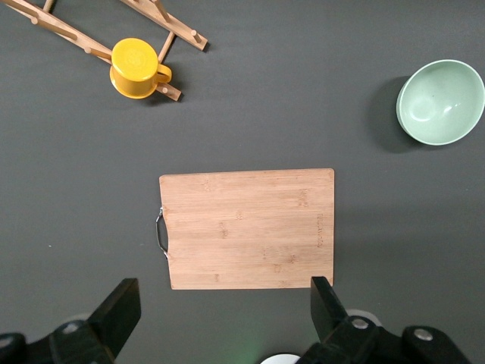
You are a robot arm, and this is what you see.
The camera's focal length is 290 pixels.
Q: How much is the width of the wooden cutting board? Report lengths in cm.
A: 32.6
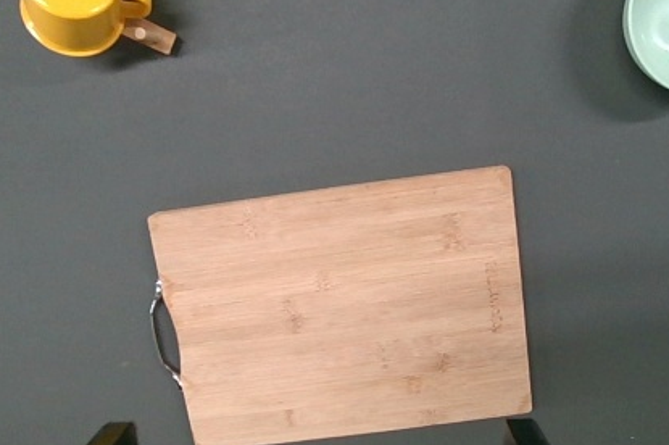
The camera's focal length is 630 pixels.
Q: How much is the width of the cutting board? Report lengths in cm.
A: 32.8
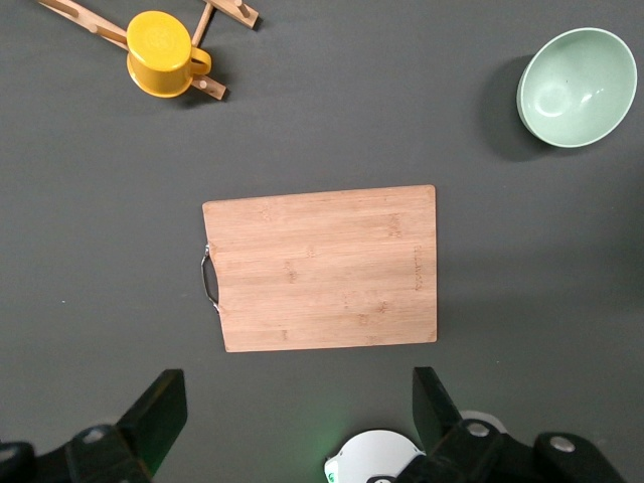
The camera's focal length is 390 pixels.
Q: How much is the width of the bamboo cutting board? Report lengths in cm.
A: 32.6
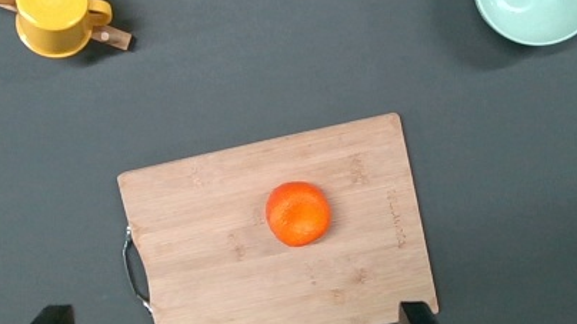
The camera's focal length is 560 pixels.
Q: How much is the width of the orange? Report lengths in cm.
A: 7.1
